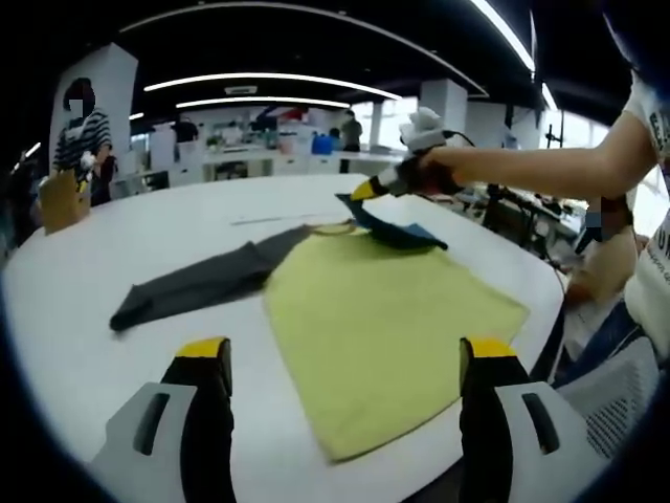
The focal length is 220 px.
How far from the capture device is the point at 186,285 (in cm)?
27.2

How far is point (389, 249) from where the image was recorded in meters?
0.435

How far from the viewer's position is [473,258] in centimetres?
43.8

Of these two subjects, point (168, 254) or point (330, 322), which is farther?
point (168, 254)

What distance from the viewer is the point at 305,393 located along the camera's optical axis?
0.169 metres

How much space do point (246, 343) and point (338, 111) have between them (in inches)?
273.21

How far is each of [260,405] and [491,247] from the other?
23.84 inches

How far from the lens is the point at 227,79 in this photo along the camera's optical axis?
3.815 meters

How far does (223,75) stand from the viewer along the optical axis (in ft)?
10.528

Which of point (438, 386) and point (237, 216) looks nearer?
point (438, 386)

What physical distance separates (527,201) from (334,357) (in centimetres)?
77.6

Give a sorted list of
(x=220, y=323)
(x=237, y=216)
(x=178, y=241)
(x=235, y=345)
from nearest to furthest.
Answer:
(x=235, y=345)
(x=220, y=323)
(x=178, y=241)
(x=237, y=216)

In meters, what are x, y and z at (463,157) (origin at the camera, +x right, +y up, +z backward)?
(0.170, 0.128, -0.267)

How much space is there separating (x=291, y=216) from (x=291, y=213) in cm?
2.2

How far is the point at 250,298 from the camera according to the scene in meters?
0.275

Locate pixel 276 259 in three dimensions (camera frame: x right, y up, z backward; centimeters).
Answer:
(-11.4, -2.0, -36.7)

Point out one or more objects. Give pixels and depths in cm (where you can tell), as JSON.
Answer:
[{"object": "yellow-green shirt", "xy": [377, 314], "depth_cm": 27.2}, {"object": "blue sleeve", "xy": [393, 225]}, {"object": "white table", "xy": [94, 346]}, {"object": "chair", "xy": [618, 388]}]

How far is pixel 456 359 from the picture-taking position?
0.684 feet
